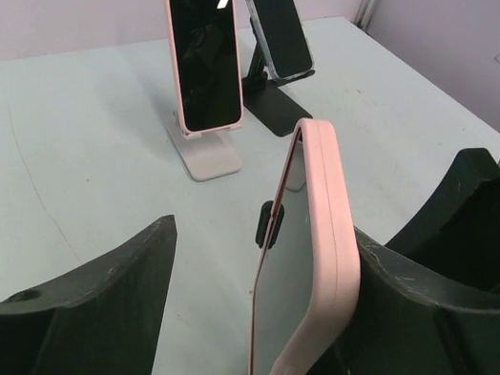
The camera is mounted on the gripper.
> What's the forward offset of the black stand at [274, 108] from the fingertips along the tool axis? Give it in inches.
13.1 inches
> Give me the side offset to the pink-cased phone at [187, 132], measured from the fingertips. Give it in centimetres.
Left by 7.2 centimetres
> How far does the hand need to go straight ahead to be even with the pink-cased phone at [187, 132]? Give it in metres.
0.211 metres
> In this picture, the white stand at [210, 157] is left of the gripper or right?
Left
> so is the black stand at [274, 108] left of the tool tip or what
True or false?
False
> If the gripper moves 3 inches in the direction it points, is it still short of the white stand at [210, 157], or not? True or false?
True
